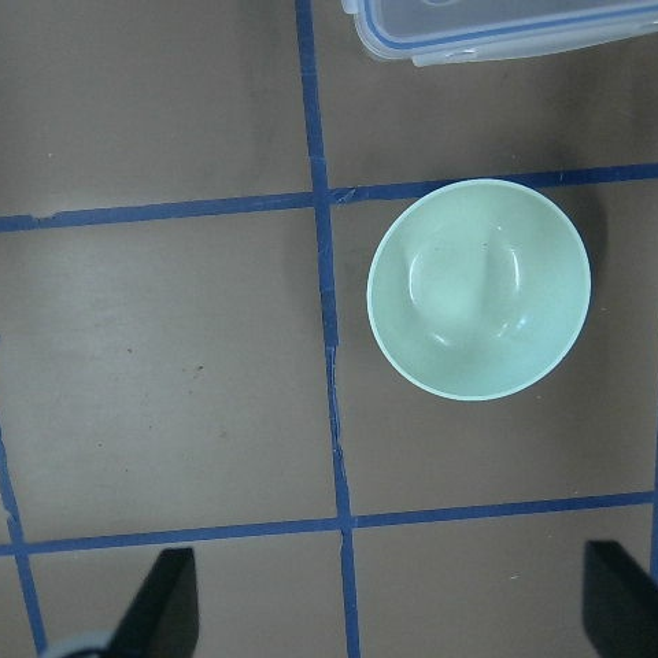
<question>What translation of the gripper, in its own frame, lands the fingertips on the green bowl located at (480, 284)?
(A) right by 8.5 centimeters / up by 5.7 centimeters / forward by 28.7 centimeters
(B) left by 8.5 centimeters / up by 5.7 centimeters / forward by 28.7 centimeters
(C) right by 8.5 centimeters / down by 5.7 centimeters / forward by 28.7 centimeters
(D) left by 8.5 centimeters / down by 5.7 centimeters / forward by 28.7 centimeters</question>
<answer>A</answer>
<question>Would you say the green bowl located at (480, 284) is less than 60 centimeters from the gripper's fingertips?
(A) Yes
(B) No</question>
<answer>A</answer>
